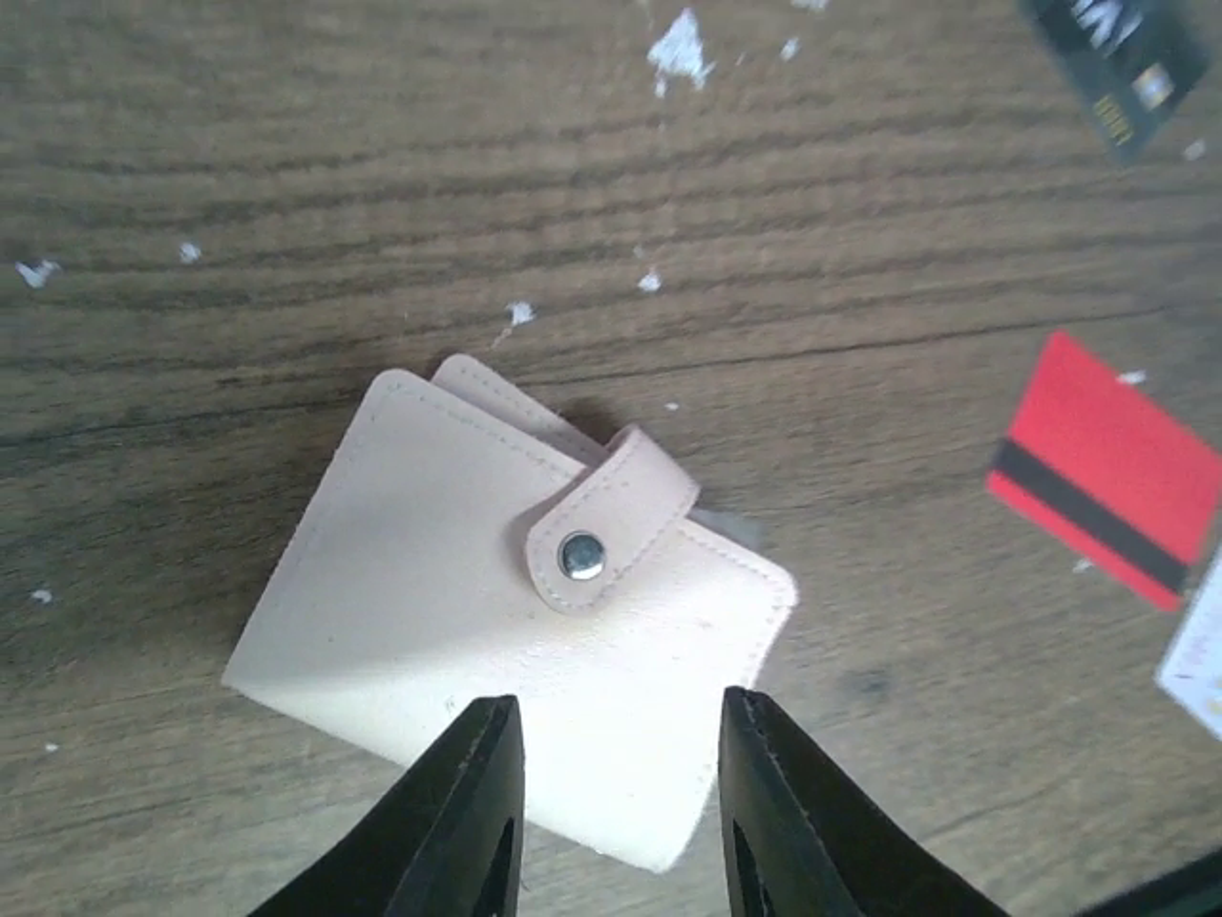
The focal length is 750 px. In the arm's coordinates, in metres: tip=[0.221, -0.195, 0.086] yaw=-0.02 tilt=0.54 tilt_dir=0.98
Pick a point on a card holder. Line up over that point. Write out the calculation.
Card holder: pixel (482, 553)
Going straight down, the gripper lands at: (531, 638)
Offset right in the picture ≈ -0.010 m
Offset up in the picture ≈ 0.018 m
Picture right, in the arm's axes = (cos(yaw), sin(yaw)) = (cos(-0.02), sin(-0.02)) = (1.000, -0.020)
Picture up, in the arm's axes = (-sin(yaw), cos(yaw)) = (0.020, 1.000)
Move = offset right × picture right + offset up × picture up = -0.010 × (1.000, -0.020) + 0.018 × (0.020, 1.000) = (-0.010, 0.018) m
Goal = tip + move = (0.221, -0.195) + (-0.010, 0.018) = (0.211, -0.177) m
Distance to move = √((-0.010)² + 0.018²) = 0.021 m
Lined up before the move (within 0.02 m)? 0.021 ≥ 0.02, so no
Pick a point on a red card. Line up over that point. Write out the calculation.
Red card: pixel (1096, 467)
Going straight down, the gripper lands at: (531, 638)
Offset right in the picture ≈ 0.177 m
Offset up in the picture ≈ 0.035 m
Picture right, in the arm's axes = (cos(yaw), sin(yaw)) = (cos(-0.02), sin(-0.02)) = (1.000, -0.020)
Picture up, in the arm's axes = (-sin(yaw), cos(yaw)) = (0.020, 1.000)
Move = offset right × picture right + offset up × picture up = 0.177 × (1.000, -0.020) + 0.035 × (0.020, 1.000) = (0.178, 0.031) m
Goal = tip + move = (0.221, -0.195) + (0.178, 0.031) = (0.399, -0.164) m
Distance to move = √(0.178² + 0.031²) = 0.181 m
Lined up before the move (within 0.02 m)? 0.181 ≥ 0.02, so no
